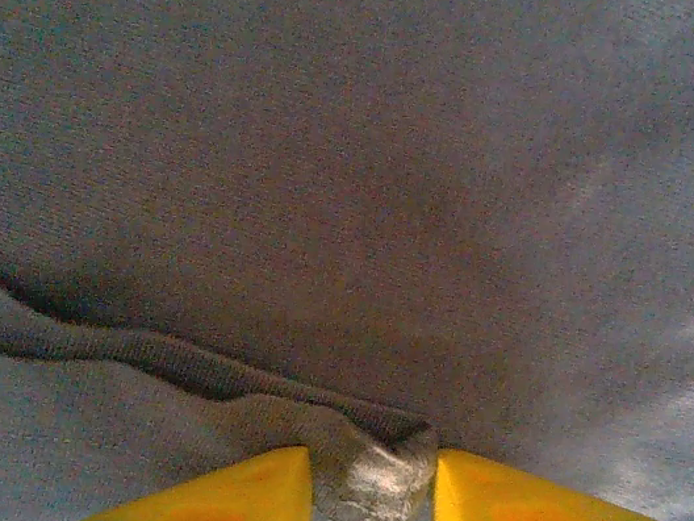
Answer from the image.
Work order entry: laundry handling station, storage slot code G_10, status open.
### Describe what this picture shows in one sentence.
Two yellow gripper fingers are pinching a fold of greyish fabric, with more of the fabric filling the rest of the view.

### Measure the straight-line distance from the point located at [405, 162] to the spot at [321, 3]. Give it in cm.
2.4cm.

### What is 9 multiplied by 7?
It is 63.

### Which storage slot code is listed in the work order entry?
The storage slot code listed is G_10.

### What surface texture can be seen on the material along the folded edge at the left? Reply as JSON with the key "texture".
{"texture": "fine ribbed lines"}

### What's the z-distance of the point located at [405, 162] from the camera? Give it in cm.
7.7cm.

